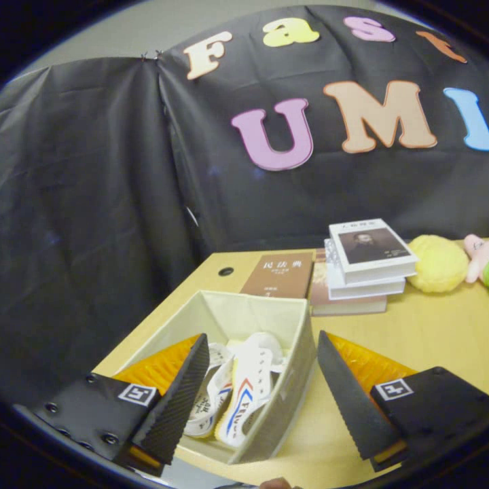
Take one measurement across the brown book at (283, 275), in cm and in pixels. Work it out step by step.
Actual size ~ 16.9 cm
Edge pixels: (250, 275), (310, 275)
Size in pixels = 310 - 250 = 60 px
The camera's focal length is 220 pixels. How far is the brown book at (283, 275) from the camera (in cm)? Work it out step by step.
Distance from the camera = focal length * actual size / size in pixels = 220 * 16.9 / 60 = 62.0 cm
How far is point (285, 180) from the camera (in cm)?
87.0
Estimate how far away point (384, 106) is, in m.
0.533
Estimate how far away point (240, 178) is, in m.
0.940
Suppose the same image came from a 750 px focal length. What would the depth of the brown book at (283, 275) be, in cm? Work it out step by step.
Distance from the camera = focal length * actual size / size in pixels = 750 * 16.9 / 60 = 211.2 cm
